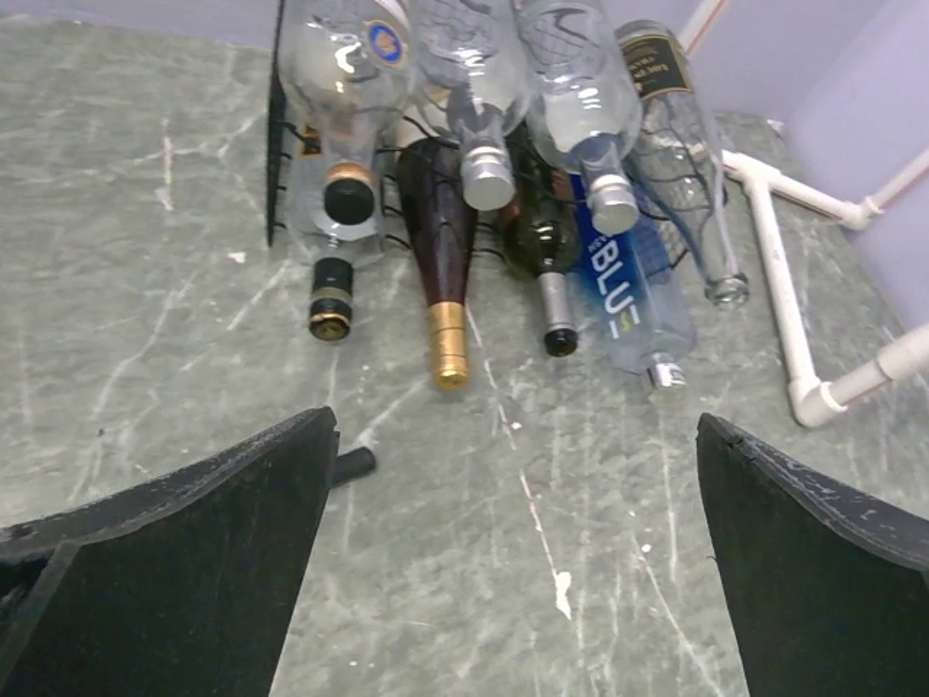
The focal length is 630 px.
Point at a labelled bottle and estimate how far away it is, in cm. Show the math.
Pixel: (534, 224)
Edges: (504, 247), (579, 236)
Size in pixels = sqrt((579 - 504)^2 + (247 - 236)^2) = 76 px
Real size ≈ 6.7 cm
Distance = focal length * real size / size in pixels = 630 * 6.7 / 76 = 55.5 cm
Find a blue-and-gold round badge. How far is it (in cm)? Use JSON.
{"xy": [381, 32], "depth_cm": 39.9}
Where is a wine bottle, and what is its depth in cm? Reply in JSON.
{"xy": [440, 218], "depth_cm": 51.8}
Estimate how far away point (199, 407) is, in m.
0.425
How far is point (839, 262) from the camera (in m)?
0.838
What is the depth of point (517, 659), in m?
0.419
